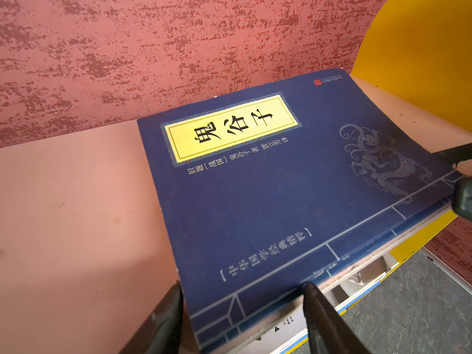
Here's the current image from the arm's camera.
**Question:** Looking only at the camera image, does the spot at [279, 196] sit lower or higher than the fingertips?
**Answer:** In the camera image, the spot at [279, 196] appears higher than the fingertips.

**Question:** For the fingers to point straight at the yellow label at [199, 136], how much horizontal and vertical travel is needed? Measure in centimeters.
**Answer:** Roughly 2.9 cm left and 4.7 cm up.

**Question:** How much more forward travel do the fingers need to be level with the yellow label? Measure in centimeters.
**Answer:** 7.3 cm ahead.

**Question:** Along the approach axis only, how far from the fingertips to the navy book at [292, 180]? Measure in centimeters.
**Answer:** About 5.0 cm along the axis.

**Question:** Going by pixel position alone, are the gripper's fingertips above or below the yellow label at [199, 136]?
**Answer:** In the photo, the gripper's fingertips are below the yellow label at [199, 136].

